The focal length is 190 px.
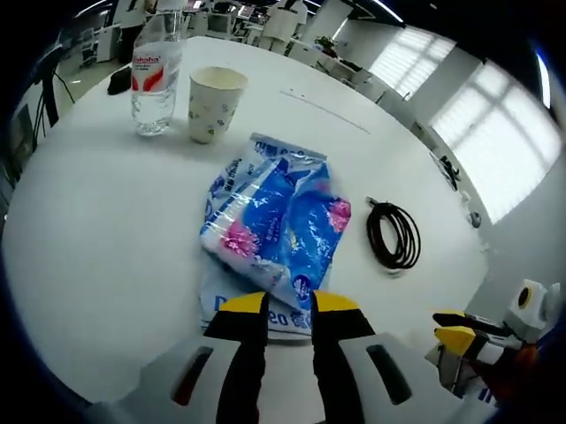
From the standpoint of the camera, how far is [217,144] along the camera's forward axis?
8.25 inches

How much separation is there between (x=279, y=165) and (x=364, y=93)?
349.7 centimetres

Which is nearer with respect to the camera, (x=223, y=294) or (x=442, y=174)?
(x=223, y=294)

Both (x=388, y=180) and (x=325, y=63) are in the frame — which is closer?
(x=388, y=180)

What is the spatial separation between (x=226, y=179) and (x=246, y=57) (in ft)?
1.926

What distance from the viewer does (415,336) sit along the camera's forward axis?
0.604 ft

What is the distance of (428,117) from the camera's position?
2.070 metres

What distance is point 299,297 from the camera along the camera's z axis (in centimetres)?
14.4

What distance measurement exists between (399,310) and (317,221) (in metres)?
0.175

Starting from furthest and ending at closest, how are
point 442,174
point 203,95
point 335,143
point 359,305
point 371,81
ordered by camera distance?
point 371,81 > point 442,174 > point 335,143 > point 359,305 > point 203,95

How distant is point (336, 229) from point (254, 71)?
0.479 metres

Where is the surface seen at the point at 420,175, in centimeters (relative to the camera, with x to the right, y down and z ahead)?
(48.7, -13.3, 56.1)

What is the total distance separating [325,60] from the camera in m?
2.507

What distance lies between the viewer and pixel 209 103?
151 millimetres

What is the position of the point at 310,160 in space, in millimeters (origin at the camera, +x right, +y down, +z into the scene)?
(24, -56, 201)

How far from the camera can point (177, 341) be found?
0.309ft

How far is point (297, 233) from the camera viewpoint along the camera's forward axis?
168 millimetres

